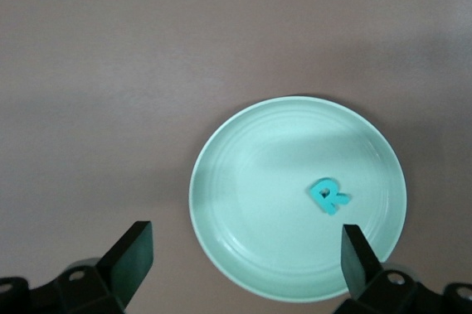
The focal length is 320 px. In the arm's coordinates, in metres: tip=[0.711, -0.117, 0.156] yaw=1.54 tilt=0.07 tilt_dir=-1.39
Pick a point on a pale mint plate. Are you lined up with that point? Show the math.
Pale mint plate: at (297, 168)
Where the gripper would land: (268, 166)
Gap right in the picture: about 0.028 m
Gap up in the picture: about -0.003 m
Picture right, in the arm's axes = (cos(yaw), sin(yaw)) = (cos(1.54), sin(1.54)) = (0.031, 1.000)
Picture up, in the arm's axes = (-sin(yaw), cos(yaw)) = (-1.000, 0.031)
Move = gap right * picture right + gap up * picture up = 0.028 * (0.031, 1.000) + (-0.003) * (-1.000, 0.031) = (0.004, 0.028) m
Target = tip + move = (0.711, -0.117) + (0.004, 0.028) = (0.715, -0.089) m
Distance to move = sqrt(0.004^2 + 0.028^2) = 0.028 m
Lined up (within 0.02 m)? 0.028 >= 0.02, so no
